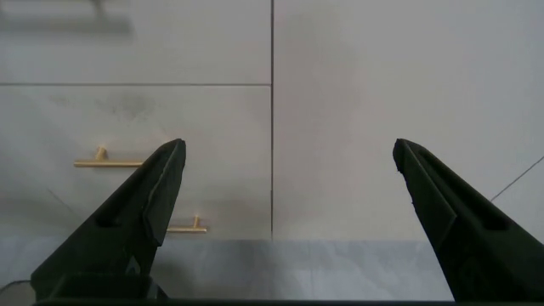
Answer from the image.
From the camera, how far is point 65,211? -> 63.9 cm
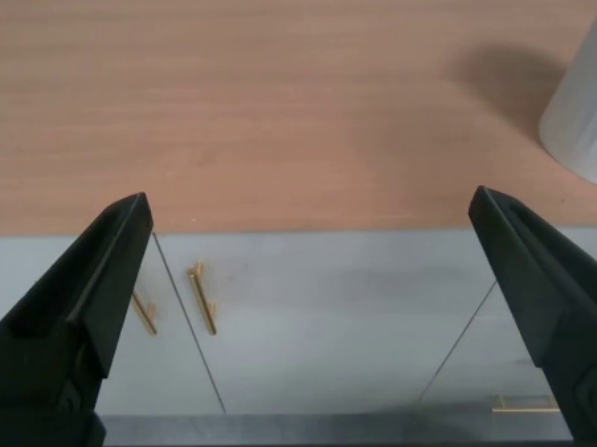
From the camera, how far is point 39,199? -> 43.7 cm
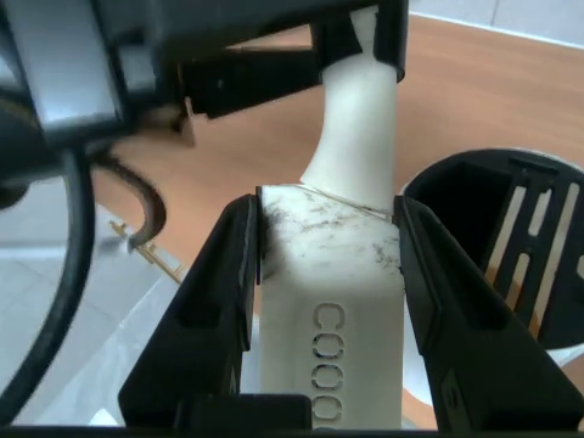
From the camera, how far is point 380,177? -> 12.1 cm
